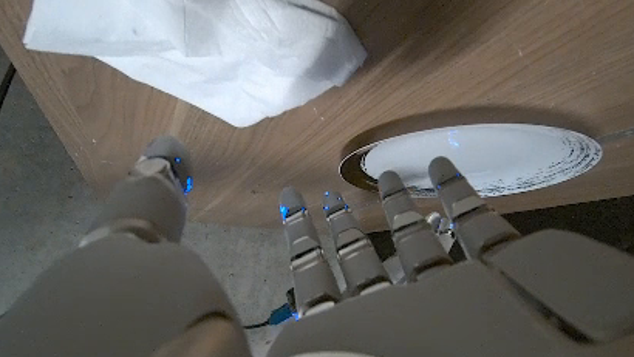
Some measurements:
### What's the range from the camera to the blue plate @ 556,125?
I can't tell, because I don't see any blue plate.

### Point to the cloth, then give the depth in centimetres.
186,14, 18.8cm

### At which pixel can you see a plate, and how far away, in centimetres?
480,159, 39.3cm

